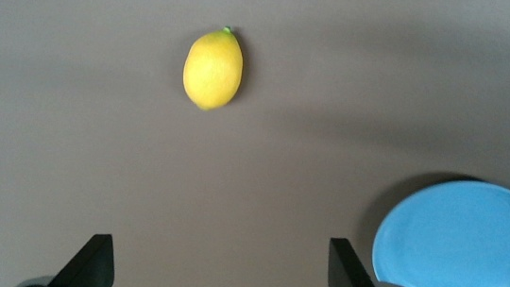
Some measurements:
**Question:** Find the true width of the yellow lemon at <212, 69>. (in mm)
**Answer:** 69mm

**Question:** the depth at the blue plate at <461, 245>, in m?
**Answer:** 0.444m

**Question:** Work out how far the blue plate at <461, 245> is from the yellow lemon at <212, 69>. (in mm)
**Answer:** 369mm

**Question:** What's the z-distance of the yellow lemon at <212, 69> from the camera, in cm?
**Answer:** 37.7cm

